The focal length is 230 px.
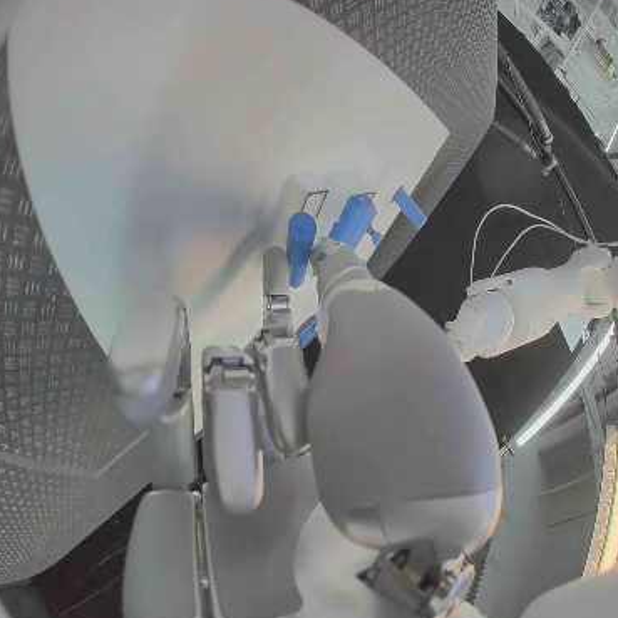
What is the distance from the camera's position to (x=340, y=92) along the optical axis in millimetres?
94

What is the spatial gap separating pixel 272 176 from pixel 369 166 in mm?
95

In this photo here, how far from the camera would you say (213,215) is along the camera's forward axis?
0.308 ft

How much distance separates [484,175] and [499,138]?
110 millimetres

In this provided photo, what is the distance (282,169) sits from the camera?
106 millimetres

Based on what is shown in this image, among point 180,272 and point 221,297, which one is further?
point 221,297

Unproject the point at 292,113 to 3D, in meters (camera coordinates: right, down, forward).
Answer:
(-0.008, -0.069, 0.086)

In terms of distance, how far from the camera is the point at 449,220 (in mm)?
634

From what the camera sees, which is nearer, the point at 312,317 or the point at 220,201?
the point at 220,201

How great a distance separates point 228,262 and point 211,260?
1.2 centimetres

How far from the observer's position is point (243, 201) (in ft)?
0.335

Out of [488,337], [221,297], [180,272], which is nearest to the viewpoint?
[180,272]

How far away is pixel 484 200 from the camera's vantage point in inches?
21.73

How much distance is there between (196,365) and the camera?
0.555ft

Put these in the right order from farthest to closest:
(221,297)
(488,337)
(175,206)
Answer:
1. (488,337)
2. (221,297)
3. (175,206)

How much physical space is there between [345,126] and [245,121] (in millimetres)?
65

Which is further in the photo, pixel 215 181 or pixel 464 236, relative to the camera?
pixel 464 236

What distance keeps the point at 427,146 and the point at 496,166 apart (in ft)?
1.804

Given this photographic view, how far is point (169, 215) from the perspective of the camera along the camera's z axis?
3.02 inches

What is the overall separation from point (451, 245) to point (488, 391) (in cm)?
63.3

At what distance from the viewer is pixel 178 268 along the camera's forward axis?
97mm

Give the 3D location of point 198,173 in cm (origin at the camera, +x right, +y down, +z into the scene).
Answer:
(-4.2, -4.1, 7.5)

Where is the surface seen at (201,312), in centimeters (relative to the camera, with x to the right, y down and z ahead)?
(-6.7, 0.1, 13.4)
